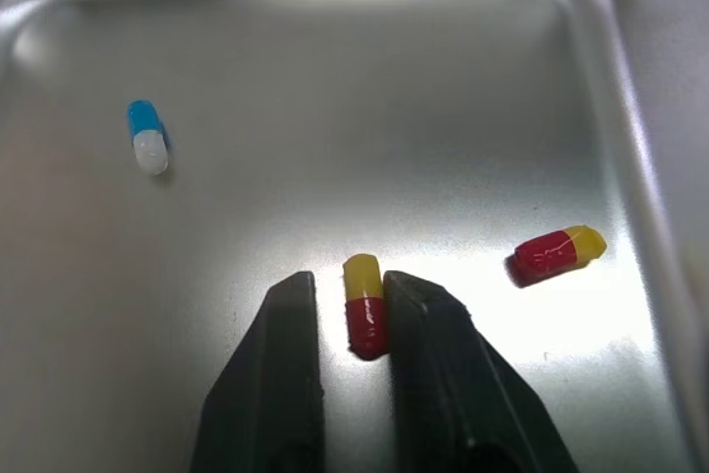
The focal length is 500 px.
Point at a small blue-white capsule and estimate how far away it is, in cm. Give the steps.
Position in the image: (148, 134)
Opposite edges: (140, 101), (158, 174)
Size in the image = sqrt((158 - 140)^2 + (174 - 101)^2) = 75 px
True size: about 1.8 cm
Depth = focal length * true size / size in the image = 500 * 1.8 / 75 = 12.0 cm
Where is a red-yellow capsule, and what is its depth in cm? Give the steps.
Position in the image: (363, 278)
Opposite edges: (360, 254), (369, 358)
Size in the image = sqrt((369 - 360)^2 + (358 - 254)^2) = 104 px
True size: about 2.1 cm
Depth = focal length * true size / size in the image = 500 * 2.1 / 104 = 10.1 cm
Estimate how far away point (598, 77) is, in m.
0.115
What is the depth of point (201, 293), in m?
0.107
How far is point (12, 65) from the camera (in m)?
0.139
